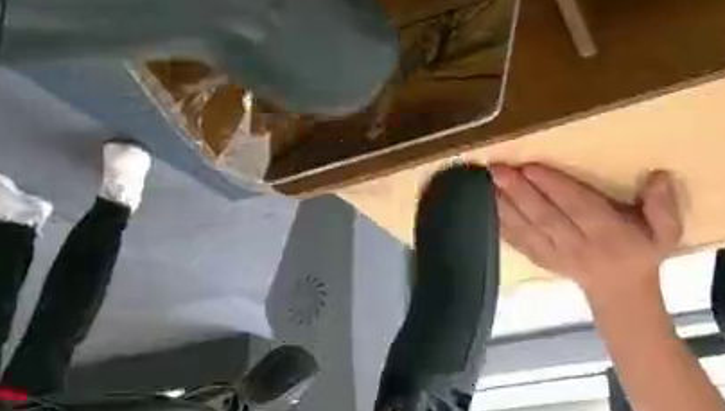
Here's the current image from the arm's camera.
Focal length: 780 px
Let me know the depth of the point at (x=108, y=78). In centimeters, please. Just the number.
174.5
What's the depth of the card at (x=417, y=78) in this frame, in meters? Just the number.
0.168
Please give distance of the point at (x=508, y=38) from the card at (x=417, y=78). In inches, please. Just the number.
0.8
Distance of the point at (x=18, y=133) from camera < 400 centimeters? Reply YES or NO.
YES
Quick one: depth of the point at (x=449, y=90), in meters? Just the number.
0.160
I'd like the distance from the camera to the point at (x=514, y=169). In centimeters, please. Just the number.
51.5
